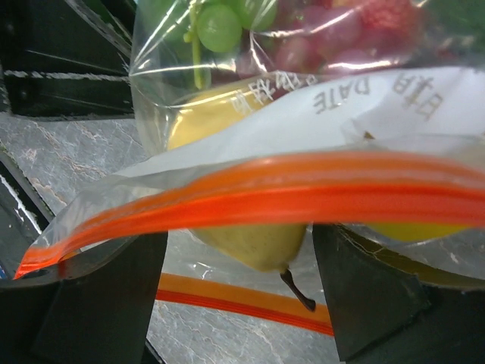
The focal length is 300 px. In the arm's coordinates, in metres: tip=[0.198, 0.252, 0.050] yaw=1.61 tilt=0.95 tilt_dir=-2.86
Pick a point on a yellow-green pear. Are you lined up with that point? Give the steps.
Yellow-green pear: pixel (254, 243)
Where the gripper would land, going straight down: (260, 210)
Gap right in the image ≈ 0.014 m (measured parallel to the ground, though from here the point appears left of the landing spot)
Gap up in the image ≈ -0.010 m
Image right, in the arm's axes = (cos(yaw), sin(yaw)) = (cos(1.61), sin(1.61)) = (-0.039, 0.999)
Image up, in the arm's axes = (-sin(yaw), cos(yaw)) = (-0.999, -0.039)
Move = gap right × image right + gap up × image up = 0.014 × (-0.039, 0.999) + (-0.010) × (-0.999, -0.039) = (0.009, 0.014) m
New position = tip + move = (0.198, 0.252) + (0.009, 0.014) = (0.207, 0.266) m
Distance to move = √(0.009² + 0.014²) = 0.017 m
Lined up (within 0.02 m)? 0.017 < 0.02, so yes
